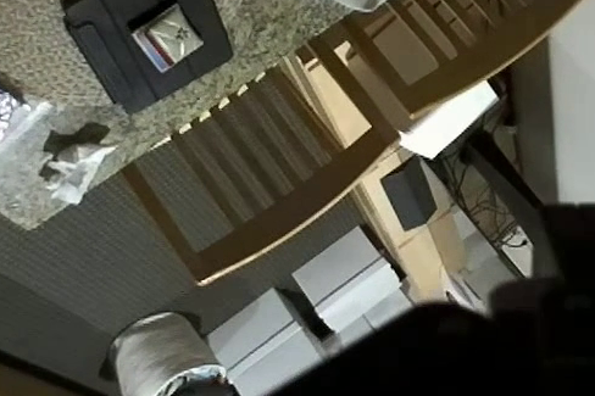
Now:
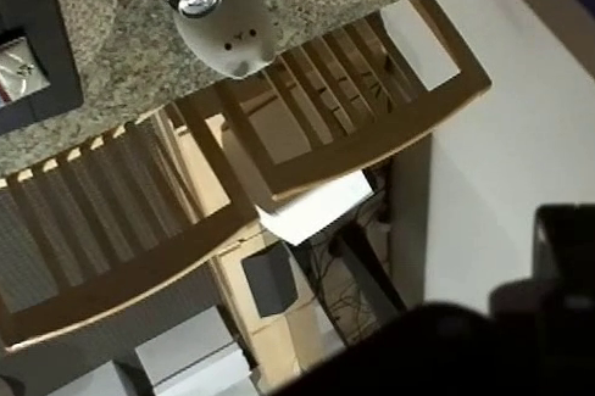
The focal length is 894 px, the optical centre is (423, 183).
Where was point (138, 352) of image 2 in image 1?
[295, 277]
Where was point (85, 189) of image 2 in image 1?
[240, 133]
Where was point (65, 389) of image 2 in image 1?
[236, 317]
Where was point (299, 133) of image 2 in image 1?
[424, 50]
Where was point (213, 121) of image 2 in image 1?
[341, 49]
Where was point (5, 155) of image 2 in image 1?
[173, 112]
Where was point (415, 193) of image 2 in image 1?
[536, 93]
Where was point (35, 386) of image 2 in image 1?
[210, 318]
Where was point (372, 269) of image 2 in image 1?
[504, 172]
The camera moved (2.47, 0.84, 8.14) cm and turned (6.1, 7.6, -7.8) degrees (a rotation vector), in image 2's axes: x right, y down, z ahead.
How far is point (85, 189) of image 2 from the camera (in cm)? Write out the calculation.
Match in image 1: (240, 133)
Lens distortion: small
With the camera's turn undone = (240, 133) rotated by (-6.1, -7.6, 7.8) degrees = (115, 195)
Parallax in x = 115 - 85 = 30 px
Pixels from centre = 115 - 423 = -308 px
Depth = (focal length * move right - pixels from centre * move ahead) / parallax = (894 * 2.47 - (-308) * 8.14) / 30 = (2208.18 - (-2507.12)) / 30 = 4715.3 / 30 = 157.2 cm
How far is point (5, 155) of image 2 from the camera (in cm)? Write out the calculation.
Match in image 1: (173, 112)
Lens distortion: small
With the camera's turn undone = (173, 112) rotated by (-6.1, -7.6, 7.8) degrees = (47, 163)
Parallax in x = 47 - 5 = 42 px
Pixels from centre = 47 - 423 = -376 px
Depth = (focal length * move right - pixels from centre * move ahead) / parallax = (894 * 2.47 - (-376) * 8.14) / 42 = (2208.18 - (-3060.64)) / 42 = 5268.82 / 42 = 125.4 cm
